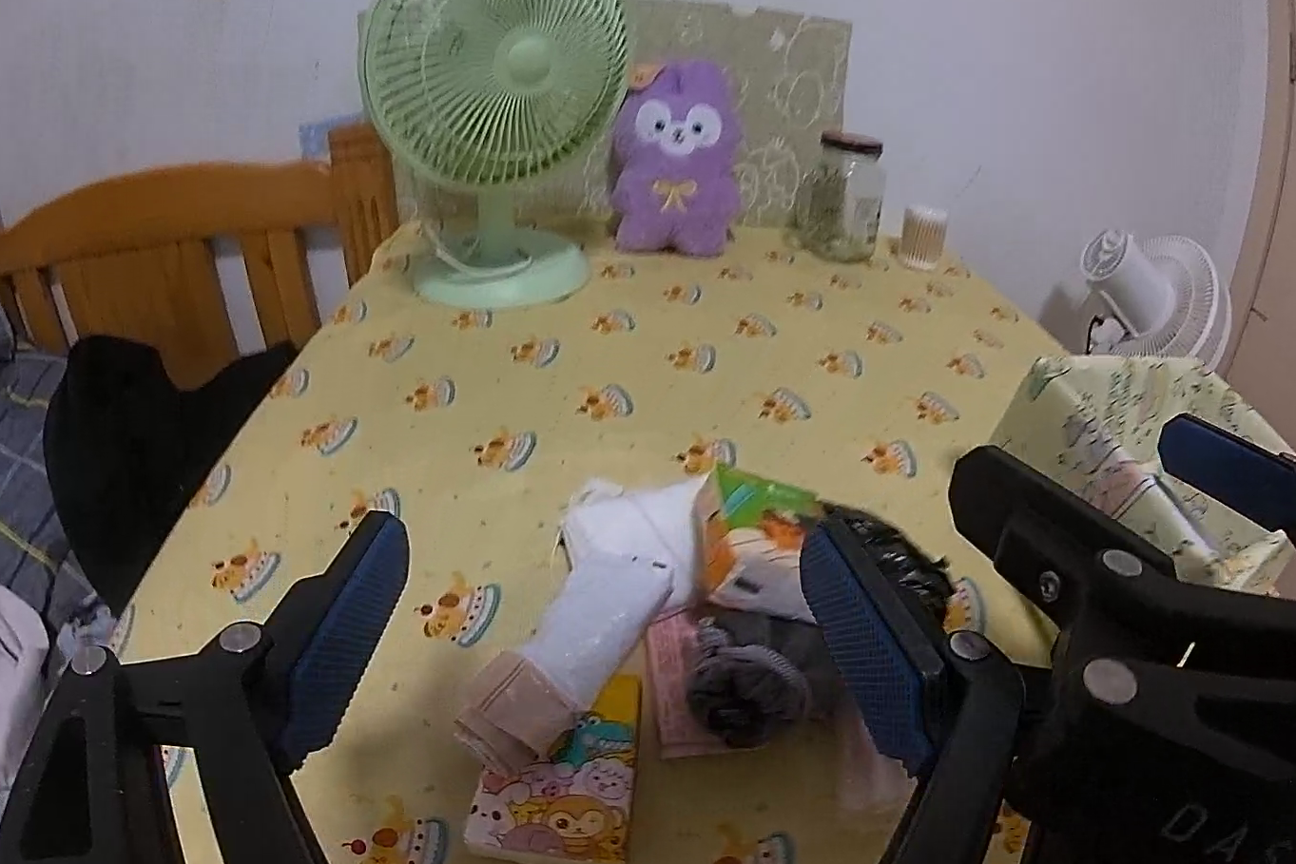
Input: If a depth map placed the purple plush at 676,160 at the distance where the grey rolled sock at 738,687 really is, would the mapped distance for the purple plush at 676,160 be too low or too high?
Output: too low
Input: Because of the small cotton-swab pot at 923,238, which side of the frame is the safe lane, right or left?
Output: left
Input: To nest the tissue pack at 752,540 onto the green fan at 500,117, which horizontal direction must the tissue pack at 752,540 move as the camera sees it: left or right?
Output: left
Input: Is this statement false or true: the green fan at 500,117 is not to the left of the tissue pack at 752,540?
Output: false
